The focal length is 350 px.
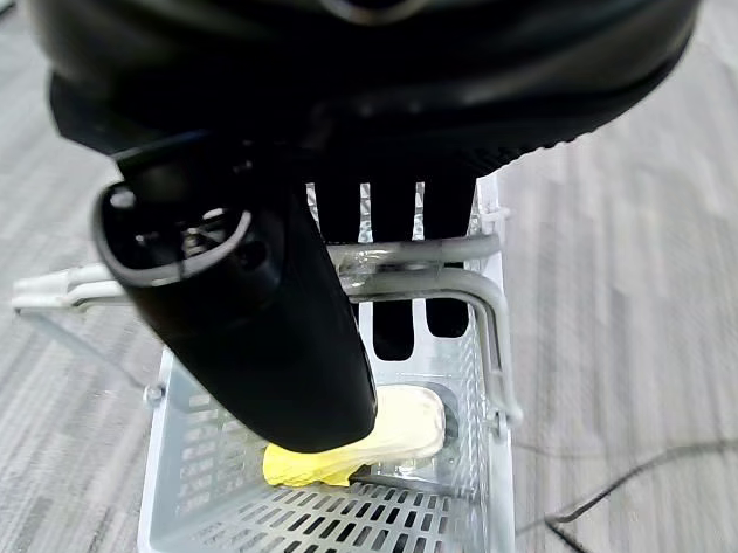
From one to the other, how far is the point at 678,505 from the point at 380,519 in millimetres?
491

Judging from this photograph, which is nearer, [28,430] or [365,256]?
[365,256]

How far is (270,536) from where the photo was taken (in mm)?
287

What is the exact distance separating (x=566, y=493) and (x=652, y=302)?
0.39m

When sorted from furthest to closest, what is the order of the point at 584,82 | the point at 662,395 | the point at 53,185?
the point at 53,185, the point at 662,395, the point at 584,82

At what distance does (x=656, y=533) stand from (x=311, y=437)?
668mm

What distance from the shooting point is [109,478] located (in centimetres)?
61.2

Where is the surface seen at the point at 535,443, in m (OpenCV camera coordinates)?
(0.267, 0.269, 0.563)

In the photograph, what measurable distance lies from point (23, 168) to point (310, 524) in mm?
1528

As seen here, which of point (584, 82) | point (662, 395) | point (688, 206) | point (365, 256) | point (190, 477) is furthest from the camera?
point (688, 206)

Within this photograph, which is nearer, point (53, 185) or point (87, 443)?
point (87, 443)

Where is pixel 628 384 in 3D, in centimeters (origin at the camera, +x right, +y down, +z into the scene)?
(43.8, 18.2, 59.5)

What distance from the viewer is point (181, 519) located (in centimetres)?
28.7

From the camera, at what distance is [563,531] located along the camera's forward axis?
50.1cm

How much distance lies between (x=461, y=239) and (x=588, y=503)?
623 millimetres

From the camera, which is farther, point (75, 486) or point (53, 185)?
point (53, 185)

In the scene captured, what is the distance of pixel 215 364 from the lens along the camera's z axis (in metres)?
0.06

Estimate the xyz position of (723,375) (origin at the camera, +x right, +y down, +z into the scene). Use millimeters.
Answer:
(592, 167, 585)

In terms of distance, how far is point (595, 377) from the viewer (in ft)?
1.99

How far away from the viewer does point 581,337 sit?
25.49 inches

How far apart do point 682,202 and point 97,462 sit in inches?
50.91

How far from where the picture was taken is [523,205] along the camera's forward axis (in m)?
0.83

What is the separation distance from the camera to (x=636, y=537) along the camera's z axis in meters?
0.49
